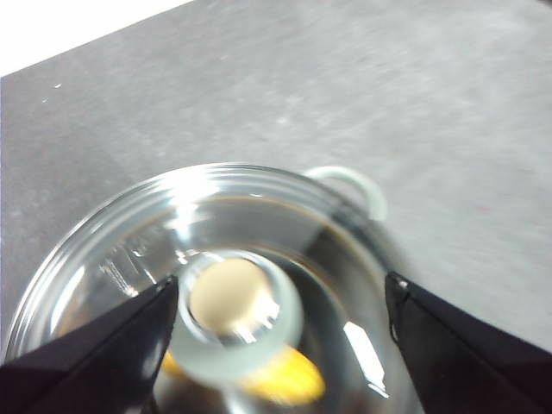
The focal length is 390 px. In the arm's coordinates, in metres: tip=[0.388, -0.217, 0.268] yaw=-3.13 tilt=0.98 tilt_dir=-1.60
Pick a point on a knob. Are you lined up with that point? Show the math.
Knob: pixel (234, 315)
Where the gripper would land, going straight down: (273, 353)
Gap right in the image ≈ -0.020 m
Gap up in the image ≈ 0.011 m
Image right, in the arm's axes = (cos(yaw), sin(yaw)) = (cos(-3.13), sin(-3.13)) = (-1.000, -0.012)
Image up, in the arm's axes = (-sin(yaw), cos(yaw)) = (0.012, -1.000)
Move = gap right × image right + gap up × image up = -0.020 × (-1.000, -0.012) + 0.011 × (0.012, -1.000) = (0.020, -0.011) m
New position = tip + move = (0.388, -0.217) + (0.020, -0.011) = (0.408, -0.228) m
Length of the move = √(0.020² + (-0.011)²) = 0.023 m
Lined up (within 0.02 m)? 0.023 ≥ 0.02, so no
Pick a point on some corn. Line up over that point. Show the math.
Corn: pixel (289, 379)
Where the gripper would land, going straight down: (273, 353)
Gap right in the image ≈ 0.014 m
Gap up in the image ≈ 0.006 m, ignoring height (the point only appears below the landing spot because of the viewpoint)
Image right, in the arm's axes = (cos(yaw), sin(yaw)) = (cos(-3.13), sin(-3.13)) = (-1.000, -0.012)
Image up, in the arm's axes = (-sin(yaw), cos(yaw)) = (0.012, -1.000)
Move = gap right × image right + gap up × image up = 0.014 × (-1.000, -0.012) + 0.006 × (0.012, -1.000) = (-0.014, -0.006) m
New position = tip + move = (0.388, -0.217) + (-0.014, -0.006) = (0.374, -0.223) m
Length of the move = √((-0.014)² + (-0.006)²) = 0.015 m
Lined up before the move (within 0.02 m)? 0.015 < 0.02, so yes
